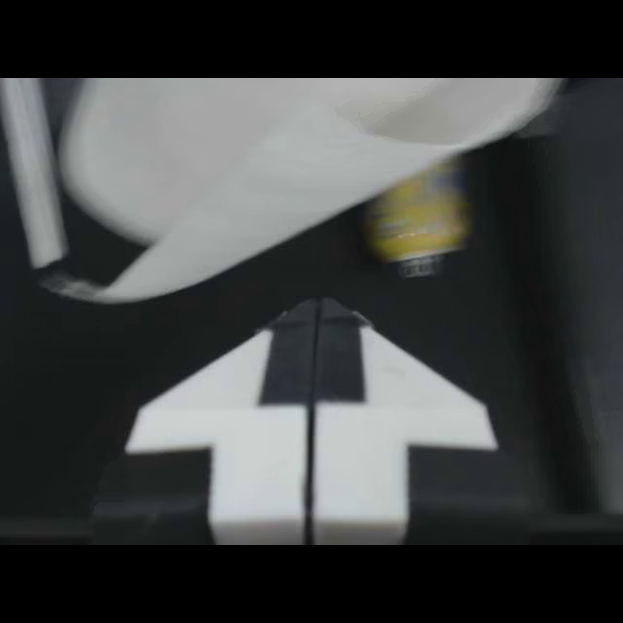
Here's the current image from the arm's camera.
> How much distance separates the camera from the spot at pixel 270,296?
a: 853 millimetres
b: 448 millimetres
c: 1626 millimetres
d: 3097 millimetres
b
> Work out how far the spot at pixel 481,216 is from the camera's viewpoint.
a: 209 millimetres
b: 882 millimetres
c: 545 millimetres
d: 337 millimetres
c
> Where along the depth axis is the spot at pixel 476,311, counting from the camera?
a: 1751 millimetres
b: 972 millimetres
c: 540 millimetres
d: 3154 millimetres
c
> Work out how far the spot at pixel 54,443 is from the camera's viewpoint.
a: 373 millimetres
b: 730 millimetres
a
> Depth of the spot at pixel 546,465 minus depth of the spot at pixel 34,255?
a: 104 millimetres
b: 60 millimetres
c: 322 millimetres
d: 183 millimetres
d
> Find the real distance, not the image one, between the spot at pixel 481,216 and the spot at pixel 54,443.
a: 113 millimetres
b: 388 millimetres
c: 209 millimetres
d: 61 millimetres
b
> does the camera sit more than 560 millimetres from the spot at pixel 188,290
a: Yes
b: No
b
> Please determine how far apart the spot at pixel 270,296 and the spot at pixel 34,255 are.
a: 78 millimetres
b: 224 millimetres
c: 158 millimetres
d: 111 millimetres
c
